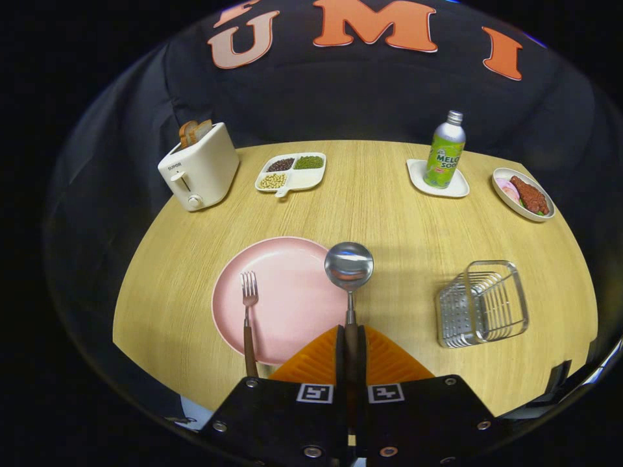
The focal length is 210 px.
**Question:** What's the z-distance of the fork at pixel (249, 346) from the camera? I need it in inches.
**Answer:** 8 in.

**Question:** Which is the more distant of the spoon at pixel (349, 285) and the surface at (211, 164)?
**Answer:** The surface at (211, 164).

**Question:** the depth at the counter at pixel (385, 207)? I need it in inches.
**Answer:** 15 in.

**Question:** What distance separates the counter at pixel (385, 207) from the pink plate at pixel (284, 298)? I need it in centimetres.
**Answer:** 25 cm.

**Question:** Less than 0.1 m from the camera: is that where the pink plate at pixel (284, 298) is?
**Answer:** No.

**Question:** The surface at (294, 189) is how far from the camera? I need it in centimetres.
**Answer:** 43 cm.

